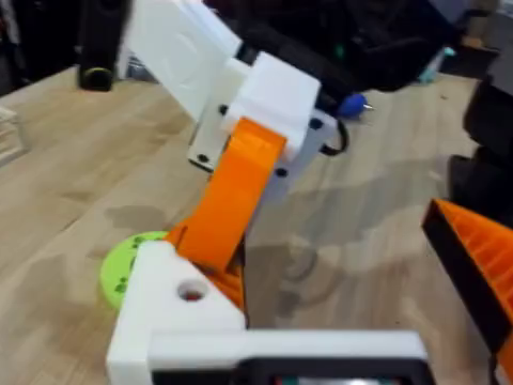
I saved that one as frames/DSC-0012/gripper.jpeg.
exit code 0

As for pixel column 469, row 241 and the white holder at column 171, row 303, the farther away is pixel column 469, row 241.
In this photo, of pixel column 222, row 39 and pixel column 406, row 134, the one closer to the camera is pixel column 222, row 39.
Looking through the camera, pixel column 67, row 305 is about 32.5 cm away.
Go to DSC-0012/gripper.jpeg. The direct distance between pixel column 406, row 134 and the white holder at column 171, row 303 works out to 59.1 cm.
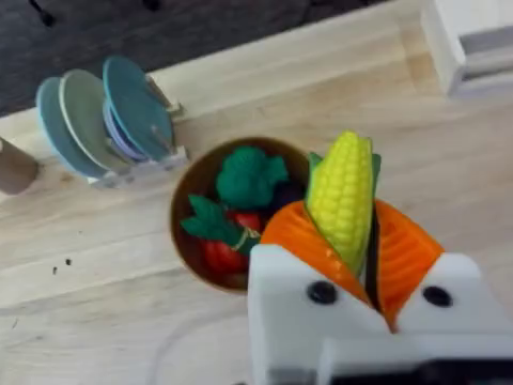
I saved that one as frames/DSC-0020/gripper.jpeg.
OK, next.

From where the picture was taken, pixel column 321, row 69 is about 47.9 cm away.
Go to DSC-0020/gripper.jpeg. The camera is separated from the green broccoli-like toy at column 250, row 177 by 32.6 cm.
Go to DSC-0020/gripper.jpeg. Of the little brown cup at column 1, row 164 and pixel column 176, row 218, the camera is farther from the little brown cup at column 1, row 164.
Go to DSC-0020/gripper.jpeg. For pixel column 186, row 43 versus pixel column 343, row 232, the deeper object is pixel column 186, row 43.
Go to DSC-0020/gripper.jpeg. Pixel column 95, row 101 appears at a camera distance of 42.4 cm.
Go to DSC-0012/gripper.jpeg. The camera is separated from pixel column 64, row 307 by 32.2 cm.
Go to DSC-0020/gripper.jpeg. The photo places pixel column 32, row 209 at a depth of 48.4 cm.
